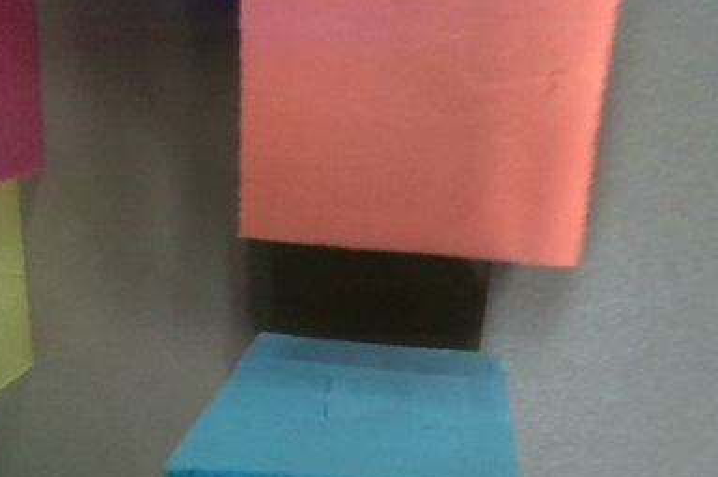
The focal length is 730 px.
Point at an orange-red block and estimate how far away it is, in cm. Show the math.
Location: (429, 32)
Opposite edges: (243, 79), (605, 79)
Size in pixels = 605 - 243 = 362 px
Actual size: about 5.9 cm
Distance from the camera = focal length * actual size / size in pixels = 730 * 5.9 / 362 = 11.9 cm
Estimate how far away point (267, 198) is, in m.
0.13
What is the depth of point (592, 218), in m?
0.18
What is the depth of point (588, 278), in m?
0.19
